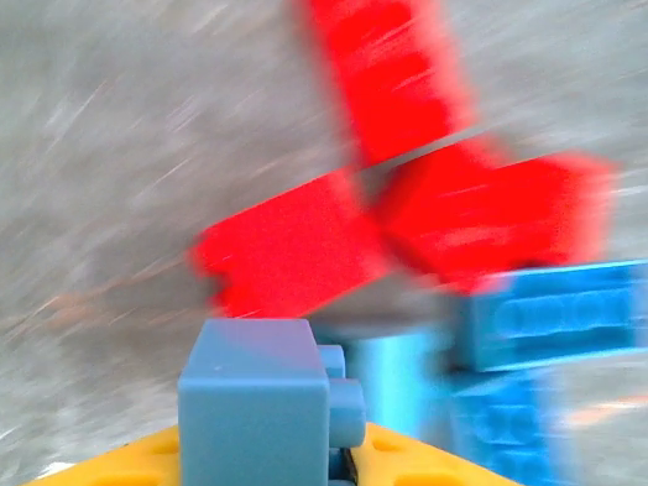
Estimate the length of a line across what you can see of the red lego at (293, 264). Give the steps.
Physical size ≈ 3.1 cm
Edge pixels: (265, 202), (314, 309)
Size in pixels = sqrt((314 - 265)^2 + (309 - 202)^2) = 118 px
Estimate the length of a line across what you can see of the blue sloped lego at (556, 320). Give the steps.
Physical size ≈ 3.0 cm
Edge pixels: (552, 269), (560, 359)
Size in pixels = sqrt((560 - 552)^2 + (359 - 269)^2) = 90 px
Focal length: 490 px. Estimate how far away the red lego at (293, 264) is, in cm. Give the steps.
Distance = focal length * physical size / size in pixels = 490 * 3.1 / 118 = 12.9 cm
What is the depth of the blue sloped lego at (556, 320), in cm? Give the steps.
Distance = focal length * physical size / size in pixels = 490 * 3.0 / 90 = 16.3 cm
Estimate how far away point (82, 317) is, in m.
0.146
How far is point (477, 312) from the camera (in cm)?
15.7
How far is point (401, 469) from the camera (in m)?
0.071
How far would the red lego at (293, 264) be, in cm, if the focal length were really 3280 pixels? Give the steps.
Distance = focal length * physical size / size in pixels = 3280 * 3.1 / 118 = 86.2 cm
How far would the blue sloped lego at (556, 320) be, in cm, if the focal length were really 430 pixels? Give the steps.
Distance = focal length * physical size / size in pixels = 430 * 3.0 / 90 = 14.3 cm
